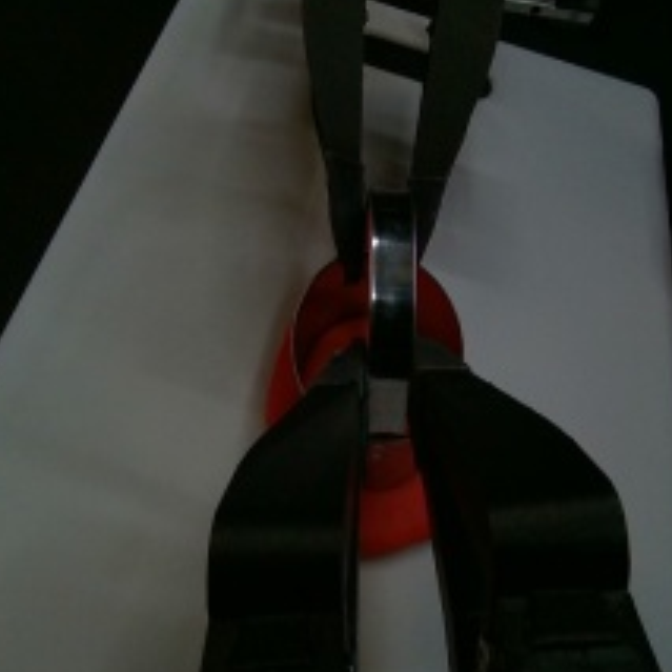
From the camera's point of view, is point <320, 411> more than 20 centimeters away? (Y/N) N
From the camera's point of view, is point <619, 64> more than 10 centimeters away? (Y/N) Y
From the camera's point of view, is point <610, 153> more than 13 centimeters away? (Y/N) Y
From the camera's point of view, is point <496, 414> more than 4.9 centimeters away? (Y/N) Y
